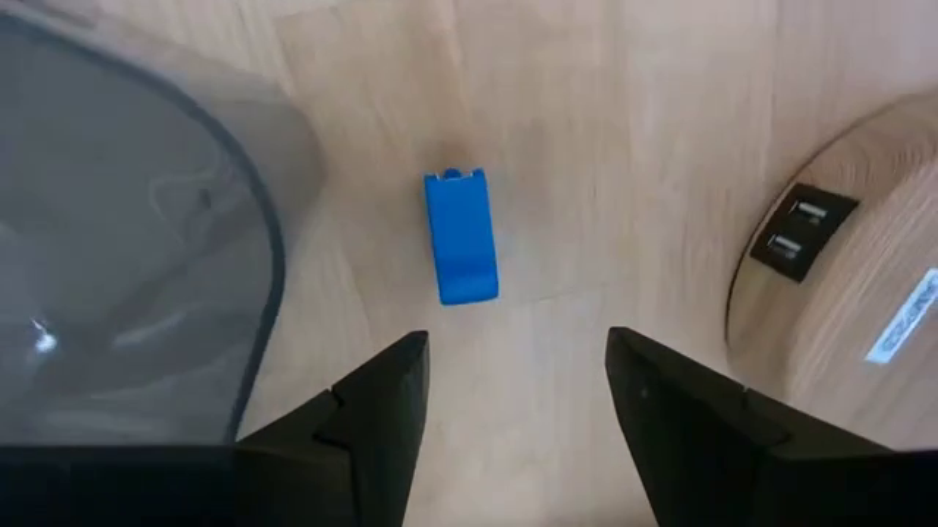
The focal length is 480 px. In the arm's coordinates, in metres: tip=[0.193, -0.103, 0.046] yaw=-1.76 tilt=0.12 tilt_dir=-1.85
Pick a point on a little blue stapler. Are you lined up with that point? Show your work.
Little blue stapler: pixel (460, 239)
Where the gripper would land: (495, 295)
Offset right in the picture ≈ -0.010 m
Offset up in the picture ≈ 0.016 m
Picture right, in the arm's axes = (cos(yaw), sin(yaw)) = (cos(-1.76), sin(-1.76)) = (-0.188, -0.982)
Picture up, in the arm's axes = (-sin(yaw), cos(yaw)) = (0.982, -0.188)
Move = offset right × picture right + offset up × picture up = -0.010 × (-0.188, -0.982) + 0.016 × (0.982, -0.188) = (0.018, 0.007) m
Goal = tip + move = (0.193, -0.103) + (0.018, 0.007) = (0.211, -0.096) m
Distance to move = √(0.018² + 0.007²) = 0.019 m
Lined up (within 0.02 m)? 0.019 < 0.02, so yes
